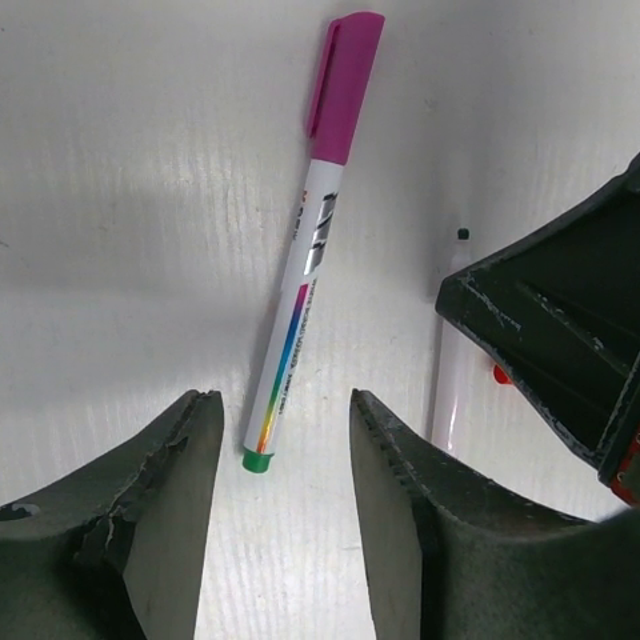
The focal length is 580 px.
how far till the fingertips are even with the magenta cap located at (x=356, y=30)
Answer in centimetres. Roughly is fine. 8 centimetres
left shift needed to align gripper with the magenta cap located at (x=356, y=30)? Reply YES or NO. NO
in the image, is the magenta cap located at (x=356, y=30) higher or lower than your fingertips higher
